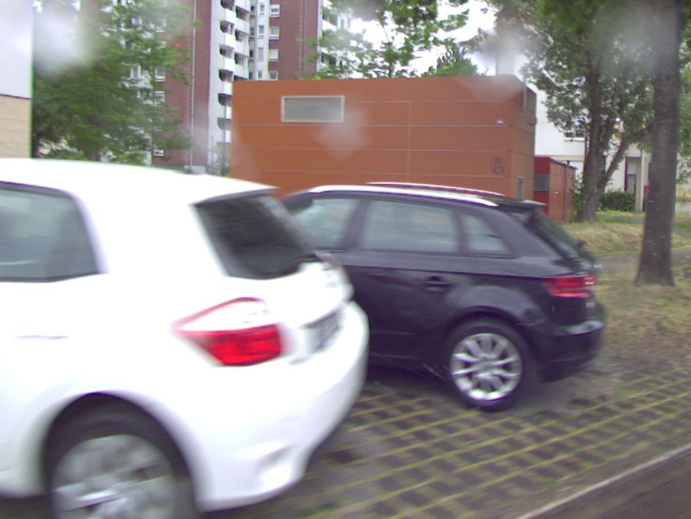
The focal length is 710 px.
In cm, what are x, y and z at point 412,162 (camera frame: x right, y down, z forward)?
(164, -224, 1679)

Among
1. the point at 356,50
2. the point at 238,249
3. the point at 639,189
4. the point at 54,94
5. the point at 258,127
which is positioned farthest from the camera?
the point at 639,189

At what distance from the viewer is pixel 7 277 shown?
10.5ft

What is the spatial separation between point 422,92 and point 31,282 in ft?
47.2

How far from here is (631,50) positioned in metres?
15.4

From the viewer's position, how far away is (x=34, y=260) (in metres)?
3.15

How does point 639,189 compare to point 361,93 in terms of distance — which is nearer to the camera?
point 361,93

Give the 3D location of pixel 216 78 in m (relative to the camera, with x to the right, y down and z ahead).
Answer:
(-14.34, -19.57, 79.99)

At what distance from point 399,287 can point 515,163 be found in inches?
468

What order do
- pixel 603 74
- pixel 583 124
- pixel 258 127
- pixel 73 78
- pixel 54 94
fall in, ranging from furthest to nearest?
pixel 54 94
pixel 73 78
pixel 258 127
pixel 583 124
pixel 603 74

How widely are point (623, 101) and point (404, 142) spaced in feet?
19.3

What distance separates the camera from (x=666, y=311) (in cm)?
741

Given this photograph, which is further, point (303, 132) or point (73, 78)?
point (73, 78)

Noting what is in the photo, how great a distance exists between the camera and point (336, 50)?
74.6ft

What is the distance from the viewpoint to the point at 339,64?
23577 mm

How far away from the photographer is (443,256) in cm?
492

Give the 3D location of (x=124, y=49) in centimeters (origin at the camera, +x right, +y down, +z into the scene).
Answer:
(-797, -737, 2605)

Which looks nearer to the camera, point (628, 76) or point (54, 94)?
point (628, 76)

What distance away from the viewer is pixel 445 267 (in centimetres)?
485

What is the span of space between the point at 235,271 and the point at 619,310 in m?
5.52

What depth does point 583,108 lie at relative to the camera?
1694 cm

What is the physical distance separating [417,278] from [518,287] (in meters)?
0.69

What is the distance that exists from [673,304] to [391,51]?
14.0 metres
